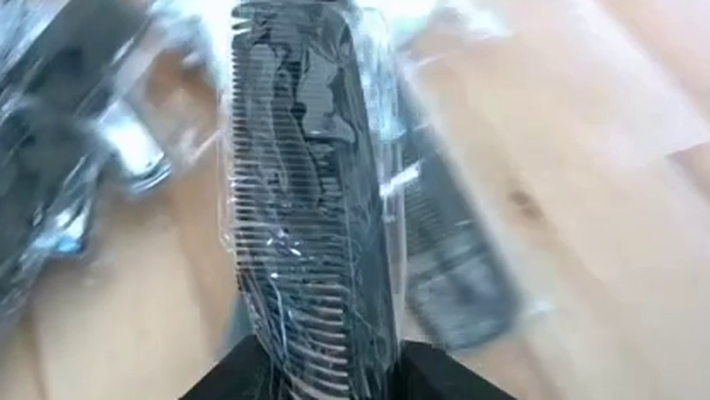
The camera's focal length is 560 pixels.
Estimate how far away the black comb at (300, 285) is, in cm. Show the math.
Real size ≈ 2.6 cm
Endpoints: (242, 291), (390, 277)
Size in the image = sqrt((390 - 242)^2 + (291 - 277)^2) = 149 px
Depth = focal length * real size / size in the image = 560 * 2.6 / 149 = 9.8 cm
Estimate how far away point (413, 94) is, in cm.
18.8
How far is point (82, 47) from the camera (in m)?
0.17
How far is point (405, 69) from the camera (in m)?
0.19
